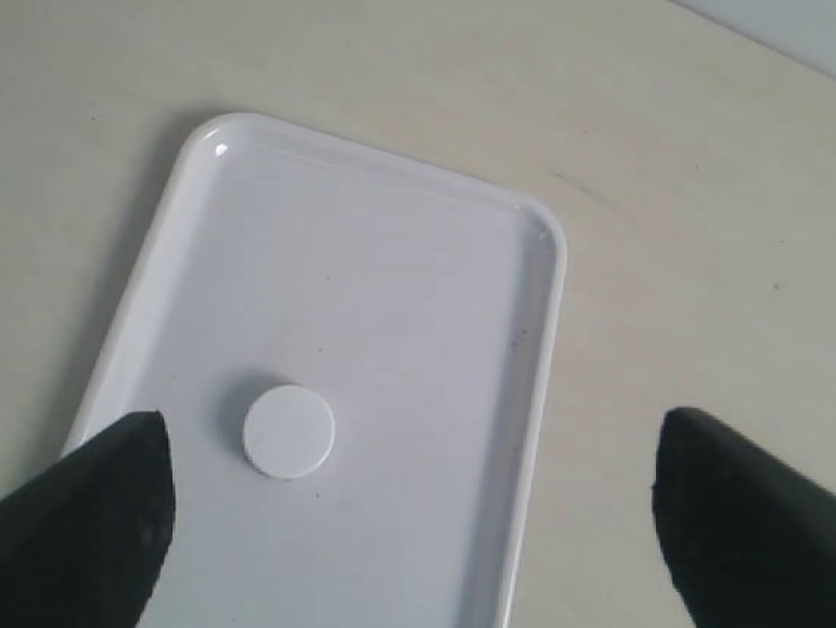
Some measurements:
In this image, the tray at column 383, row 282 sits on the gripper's left.
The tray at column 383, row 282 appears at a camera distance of 14 inches.
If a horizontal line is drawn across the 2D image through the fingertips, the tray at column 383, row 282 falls above it.
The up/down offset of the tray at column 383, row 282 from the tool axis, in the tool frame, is 2 inches down.
